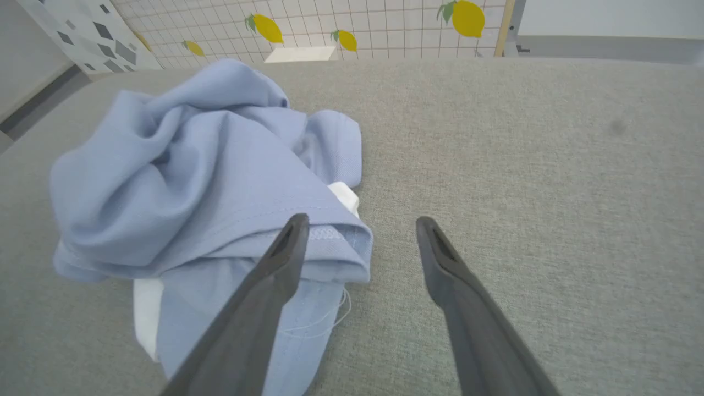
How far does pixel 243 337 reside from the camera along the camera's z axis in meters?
0.063

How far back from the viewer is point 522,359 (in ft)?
0.181

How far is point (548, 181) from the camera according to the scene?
19.0 centimetres

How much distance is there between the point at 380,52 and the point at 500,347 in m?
0.901

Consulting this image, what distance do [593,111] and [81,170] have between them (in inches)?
14.28

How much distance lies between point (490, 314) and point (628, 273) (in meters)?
0.151

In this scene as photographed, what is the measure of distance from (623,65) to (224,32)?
1.038 m

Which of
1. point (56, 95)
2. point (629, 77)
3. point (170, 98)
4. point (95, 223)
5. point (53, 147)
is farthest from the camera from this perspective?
point (56, 95)

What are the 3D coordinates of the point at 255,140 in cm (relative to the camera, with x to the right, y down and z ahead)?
(-6.0, -3.5, 16.7)

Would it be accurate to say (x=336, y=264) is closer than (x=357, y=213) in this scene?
Yes

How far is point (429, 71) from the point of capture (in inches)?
11.91

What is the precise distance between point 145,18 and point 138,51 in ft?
0.636

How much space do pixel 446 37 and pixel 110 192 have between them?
32.95 inches

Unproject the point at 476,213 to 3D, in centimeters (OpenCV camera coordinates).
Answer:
(8.4, 1.2, 18.3)

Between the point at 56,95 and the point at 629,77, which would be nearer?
the point at 629,77

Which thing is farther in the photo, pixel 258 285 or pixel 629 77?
pixel 629 77

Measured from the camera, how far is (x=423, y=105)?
0.262m

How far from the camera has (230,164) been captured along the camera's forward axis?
0.531ft

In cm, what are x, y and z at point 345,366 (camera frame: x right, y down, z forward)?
(-0.4, 9.3, 14.7)

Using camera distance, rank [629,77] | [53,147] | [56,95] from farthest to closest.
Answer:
[56,95] → [53,147] → [629,77]

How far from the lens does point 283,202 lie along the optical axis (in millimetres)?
147

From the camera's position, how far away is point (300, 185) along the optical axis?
155 mm

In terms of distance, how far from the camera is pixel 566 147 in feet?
0.676
